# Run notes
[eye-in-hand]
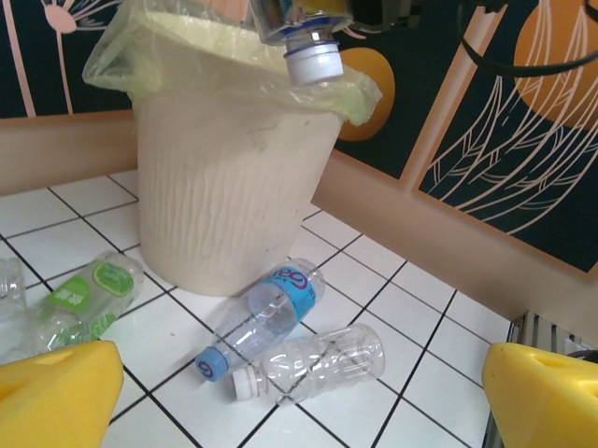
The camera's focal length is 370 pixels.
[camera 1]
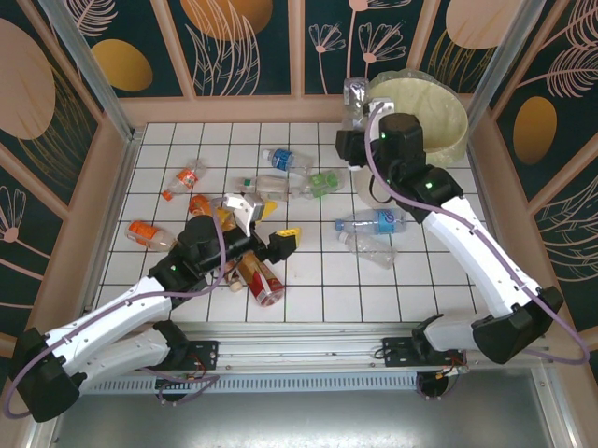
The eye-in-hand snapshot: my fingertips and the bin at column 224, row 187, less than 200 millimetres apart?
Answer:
Nope
